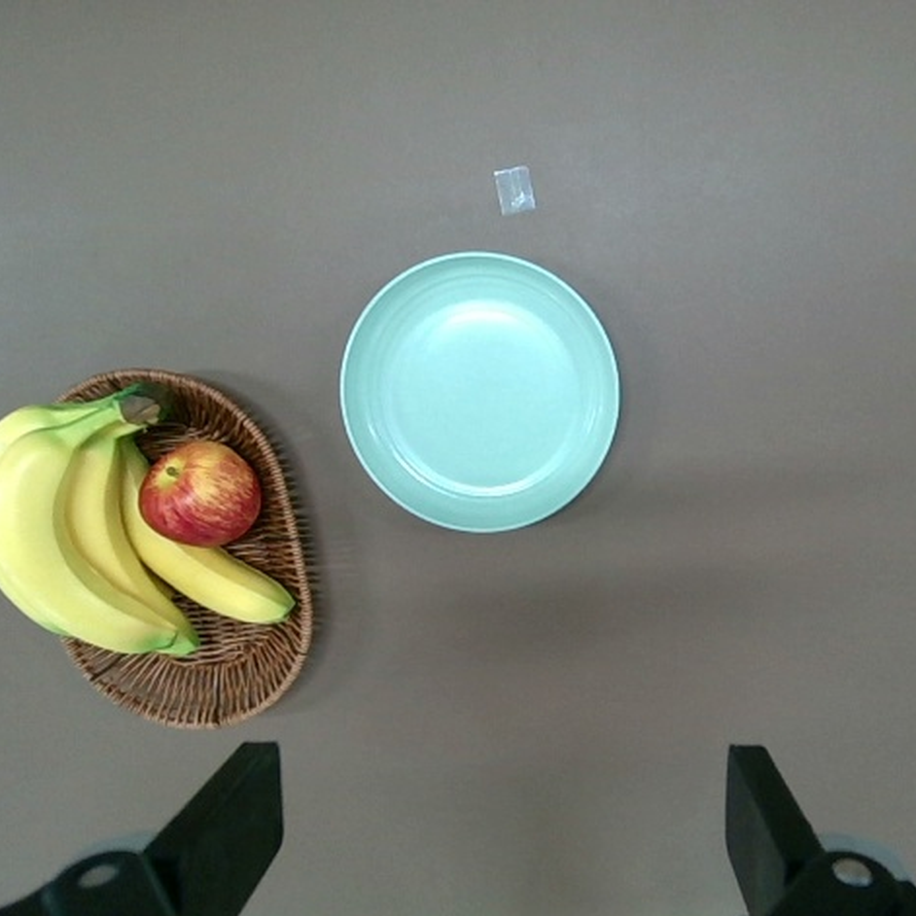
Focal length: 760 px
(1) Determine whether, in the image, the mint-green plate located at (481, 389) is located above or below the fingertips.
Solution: In the image, the mint-green plate located at (481, 389) is above the fingertips.
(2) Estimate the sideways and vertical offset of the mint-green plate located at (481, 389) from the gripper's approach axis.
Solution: Move the gripper 4.3 cm to the left and 9.0 cm up.
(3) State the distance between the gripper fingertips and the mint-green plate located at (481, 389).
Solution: Something like 40.5 cm.
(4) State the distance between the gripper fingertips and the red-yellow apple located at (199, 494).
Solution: Something like 41.6 cm.
